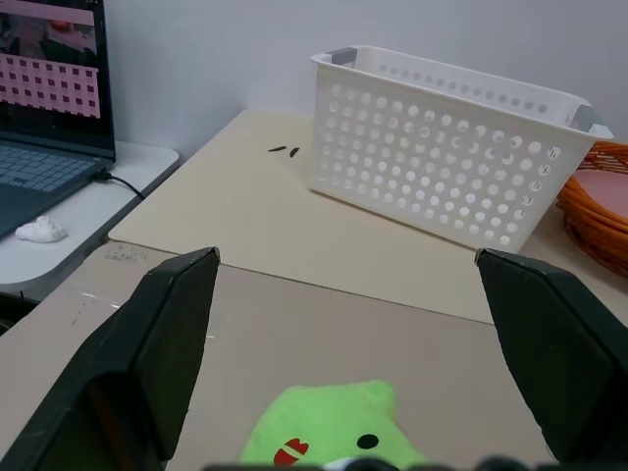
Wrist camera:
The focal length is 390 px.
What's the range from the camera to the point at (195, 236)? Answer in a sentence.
The point at (195, 236) lies at roughly 33.5 cm from the camera.
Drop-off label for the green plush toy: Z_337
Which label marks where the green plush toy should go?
The green plush toy should go to Z_337.
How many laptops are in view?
Just one
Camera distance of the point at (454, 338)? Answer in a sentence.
The point at (454, 338) appears at a camera distance of 28.2 cm.
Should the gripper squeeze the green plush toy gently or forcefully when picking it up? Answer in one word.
Gently
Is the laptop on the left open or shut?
The laptop is open.
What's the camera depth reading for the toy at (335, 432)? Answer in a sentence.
The camera's distance to the toy at (335, 432) comes out to 18.4 cm.
